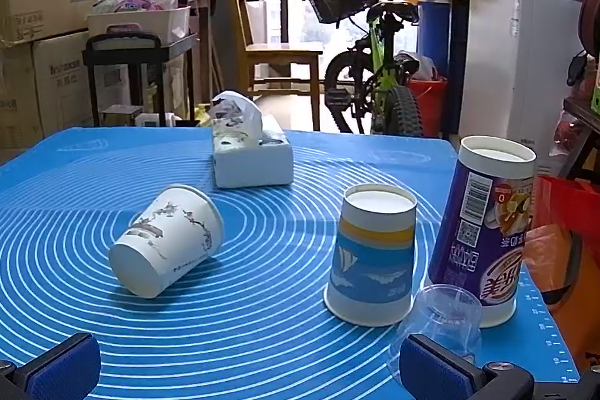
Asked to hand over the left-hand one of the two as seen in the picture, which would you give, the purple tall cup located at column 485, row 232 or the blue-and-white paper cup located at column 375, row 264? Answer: the blue-and-white paper cup
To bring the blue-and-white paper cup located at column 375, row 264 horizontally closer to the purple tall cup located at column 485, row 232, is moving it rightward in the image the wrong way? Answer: no
